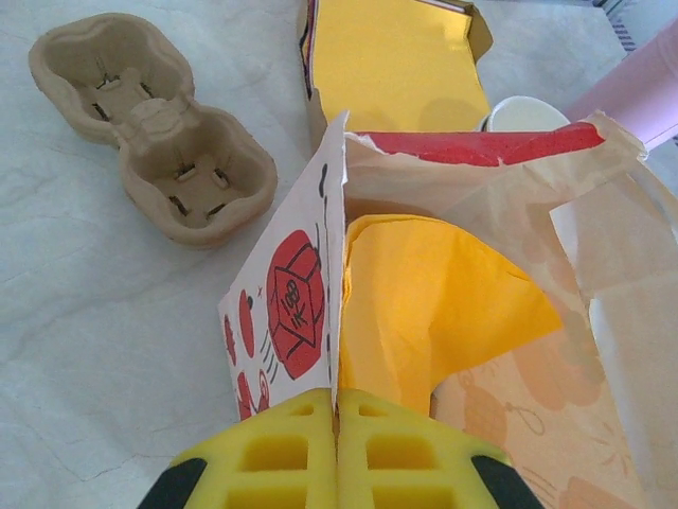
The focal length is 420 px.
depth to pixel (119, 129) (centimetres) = 31.7
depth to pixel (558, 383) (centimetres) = 19.4
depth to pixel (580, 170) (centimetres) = 16.2
